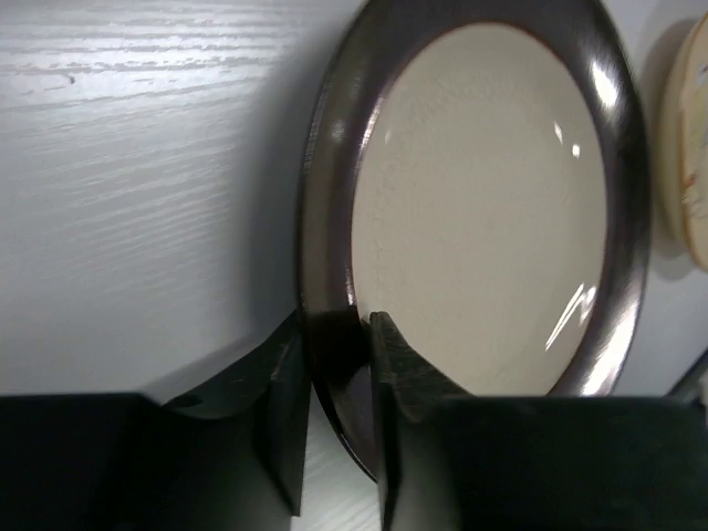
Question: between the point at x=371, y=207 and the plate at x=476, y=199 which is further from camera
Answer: The plate at x=476, y=199 is further away.

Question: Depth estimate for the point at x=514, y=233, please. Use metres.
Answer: That's 0.20 m.

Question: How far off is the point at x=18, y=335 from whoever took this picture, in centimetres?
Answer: Around 11 cm.

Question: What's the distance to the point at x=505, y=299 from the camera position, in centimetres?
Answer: I'd estimate 20 cm.

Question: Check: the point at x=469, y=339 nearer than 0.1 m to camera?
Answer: no

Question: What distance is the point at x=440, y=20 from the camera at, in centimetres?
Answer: Maybe 16 cm.

